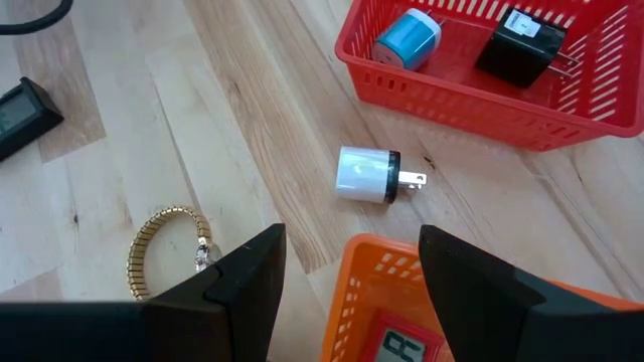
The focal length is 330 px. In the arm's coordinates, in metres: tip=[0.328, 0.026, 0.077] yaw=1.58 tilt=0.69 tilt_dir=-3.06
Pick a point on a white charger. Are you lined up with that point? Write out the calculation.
White charger: at (369, 180)
Spot straight below the gripper: (350, 249)
Error right in the picture ≈ 0.012 m
Error up in the picture ≈ 0.041 m
Picture right, in the arm's axes = (cos(yaw), sin(yaw)) = (cos(1.58), sin(1.58)) = (-0.009, 1.000)
Picture up, in the arm's axes = (-sin(yaw), cos(yaw)) = (-1.000, -0.009)
Move = error right × picture right + error up × picture up = 0.012 × (-0.009, 1.000) + 0.041 × (-1.000, -0.009) = (-0.041, 0.012) m
Target = tip + move = (0.328, 0.026) + (-0.041, 0.012) = (0.287, 0.038) m
Length of the move = √((-0.041)² + 0.012²) = 0.043 m
Lined up (within 0.02 m)? 0.043 ≥ 0.02, so no
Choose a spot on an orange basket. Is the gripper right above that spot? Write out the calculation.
Orange basket: at (380, 281)
Spot straight below the gripper: (350, 249)
Error right in the picture ≈ 0.019 m
Error up in the picture ≈ -0.011 m
Picture right, in the arm's axes = (cos(yaw), sin(yaw)) = (cos(1.58), sin(1.58)) = (-0.009, 1.000)
Picture up, in the arm's axes = (-sin(yaw), cos(yaw)) = (-1.000, -0.009)
Move = error right × picture right + error up × picture up = 0.019 × (-0.009, 1.000) + (-0.011) × (-1.000, -0.009) = (0.011, 0.019) m
Target = tip + move = (0.328, 0.026) + (0.011, 0.019) = (0.339, 0.045) m
Length of the move = √(0.011² + 0.019²) = 0.022 m
Lined up (within 0.02 m)? 0.022 ≥ 0.02, so no
